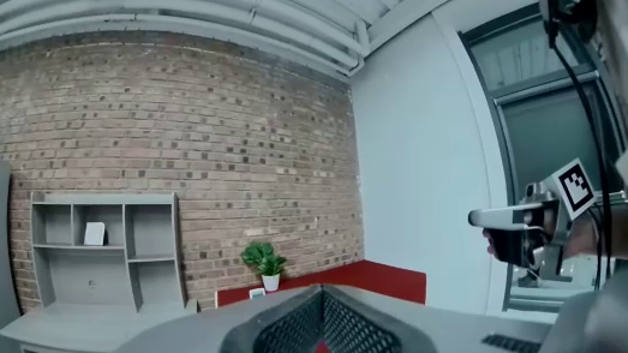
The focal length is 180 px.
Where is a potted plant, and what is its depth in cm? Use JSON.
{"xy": [259, 255], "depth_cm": 102.6}
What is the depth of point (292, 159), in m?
1.339
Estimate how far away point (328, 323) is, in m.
0.097
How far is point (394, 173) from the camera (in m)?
1.404
